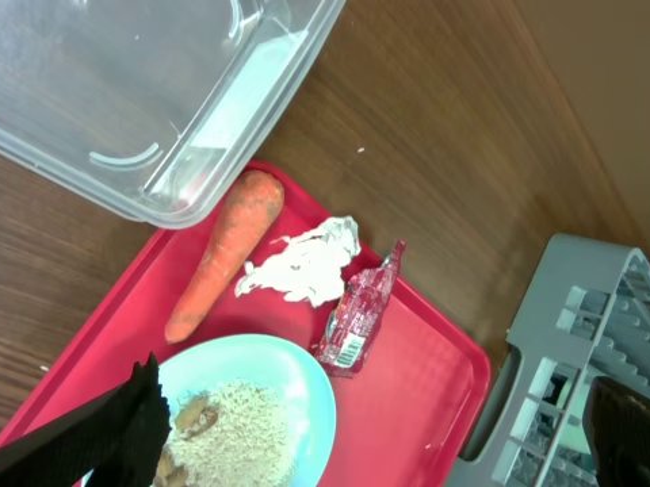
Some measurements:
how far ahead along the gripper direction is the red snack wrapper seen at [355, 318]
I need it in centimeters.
Roughly 23.9 centimeters.
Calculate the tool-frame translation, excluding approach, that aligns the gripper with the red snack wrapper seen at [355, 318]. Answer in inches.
The gripper should go 0.7 inches left and 5.9 inches down.
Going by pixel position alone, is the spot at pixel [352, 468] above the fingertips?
No.
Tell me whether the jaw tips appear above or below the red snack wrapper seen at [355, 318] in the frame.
In the frame, the jaw tips are below the red snack wrapper seen at [355, 318].
